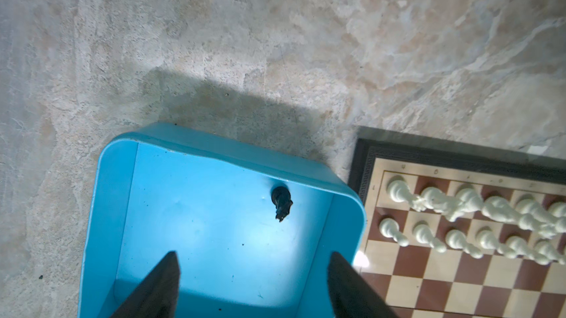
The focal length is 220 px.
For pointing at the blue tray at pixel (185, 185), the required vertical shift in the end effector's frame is down.
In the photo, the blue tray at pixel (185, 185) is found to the left of the gripper.
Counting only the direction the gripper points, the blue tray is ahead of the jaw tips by 103 millimeters.
